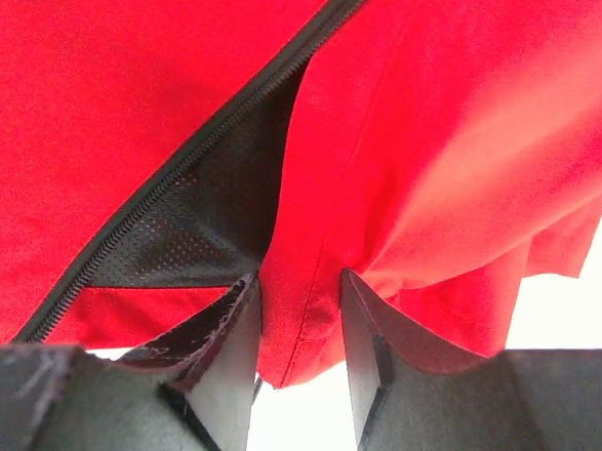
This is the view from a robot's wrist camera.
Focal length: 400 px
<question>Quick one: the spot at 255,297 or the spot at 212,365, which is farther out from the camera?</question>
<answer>spot at 255,297</answer>
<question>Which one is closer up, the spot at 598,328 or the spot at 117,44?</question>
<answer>spot at 117,44</answer>
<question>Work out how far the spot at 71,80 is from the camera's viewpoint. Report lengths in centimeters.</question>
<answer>11.8</answer>
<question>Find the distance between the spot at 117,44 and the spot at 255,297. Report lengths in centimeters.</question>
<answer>8.6</answer>
